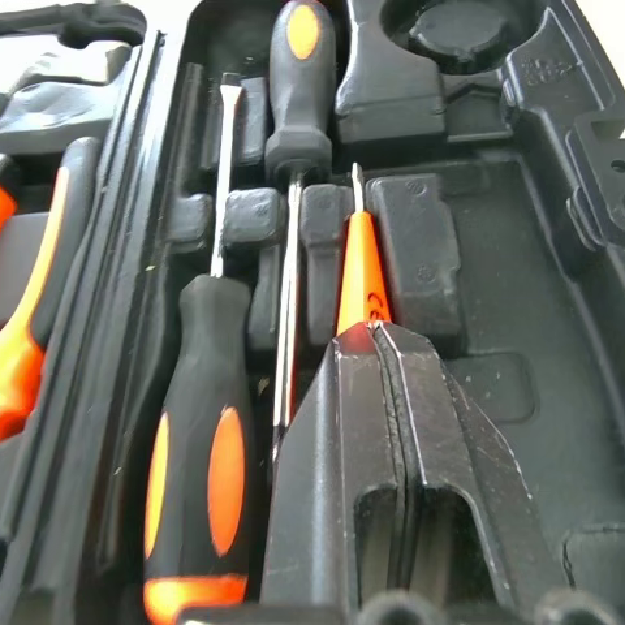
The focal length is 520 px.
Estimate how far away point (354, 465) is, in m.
0.059
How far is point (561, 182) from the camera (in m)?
0.134
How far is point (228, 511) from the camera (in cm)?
10.3
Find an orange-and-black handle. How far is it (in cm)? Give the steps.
Location: (203, 469)
Edges: (153, 447), (252, 455)
Span in the image = sqrt((252 - 153)^2 + (455 - 447)^2) = 99 px
True span ≈ 2.1 cm
Distance from the camera = focal length * true span / span in the image = 520 * 2.1 / 99 = 11.0 cm
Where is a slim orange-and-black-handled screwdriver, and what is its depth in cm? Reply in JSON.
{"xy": [365, 302], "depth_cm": 11.8}
